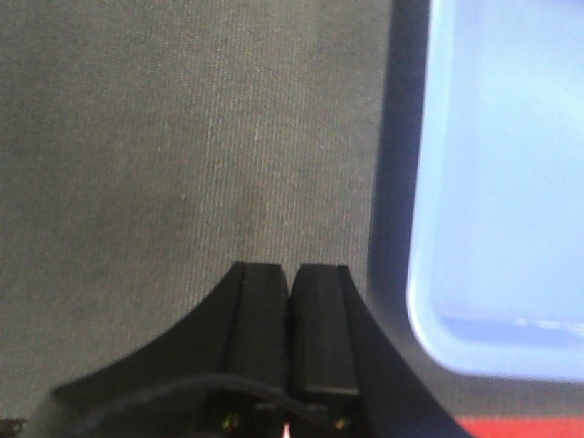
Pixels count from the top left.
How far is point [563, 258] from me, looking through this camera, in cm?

About 26.9 centimetres.

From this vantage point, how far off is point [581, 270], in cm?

It's roughly 27.0 centimetres from the lens.

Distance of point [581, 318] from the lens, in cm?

About 26.4 centimetres.

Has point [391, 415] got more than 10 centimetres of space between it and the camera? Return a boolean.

false

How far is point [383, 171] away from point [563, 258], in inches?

Straight line: 4.8 inches.

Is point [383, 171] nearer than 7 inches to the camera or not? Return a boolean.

false

